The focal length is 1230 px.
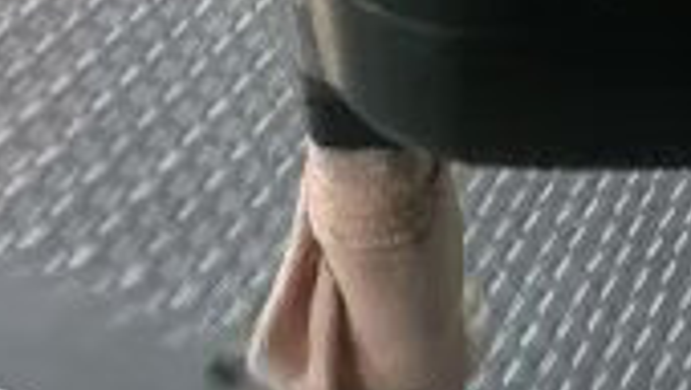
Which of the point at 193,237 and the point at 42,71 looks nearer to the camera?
the point at 193,237

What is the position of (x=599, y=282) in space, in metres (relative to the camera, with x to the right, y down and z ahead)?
(0.099, 0.034, 0.475)

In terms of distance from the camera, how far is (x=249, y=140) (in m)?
0.52

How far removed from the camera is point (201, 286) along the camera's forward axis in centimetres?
46.3

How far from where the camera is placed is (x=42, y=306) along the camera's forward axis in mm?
453

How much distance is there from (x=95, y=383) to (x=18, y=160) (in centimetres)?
11.6

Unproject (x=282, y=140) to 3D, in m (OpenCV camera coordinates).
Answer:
(-0.025, -0.022, 0.526)

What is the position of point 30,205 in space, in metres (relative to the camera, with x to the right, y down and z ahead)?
(-0.115, 0.005, 0.489)

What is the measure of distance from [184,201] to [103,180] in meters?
0.03

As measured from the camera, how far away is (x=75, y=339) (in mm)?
442

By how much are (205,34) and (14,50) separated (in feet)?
0.26

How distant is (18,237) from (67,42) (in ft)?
0.39

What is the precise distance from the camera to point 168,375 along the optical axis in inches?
17.00

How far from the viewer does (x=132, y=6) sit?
587 mm

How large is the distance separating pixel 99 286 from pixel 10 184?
0.209 ft

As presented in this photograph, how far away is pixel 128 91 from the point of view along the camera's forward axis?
1.781 feet

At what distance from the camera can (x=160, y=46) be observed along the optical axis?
56.6cm

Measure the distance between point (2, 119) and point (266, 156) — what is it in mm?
102

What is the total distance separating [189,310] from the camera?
0.45 metres
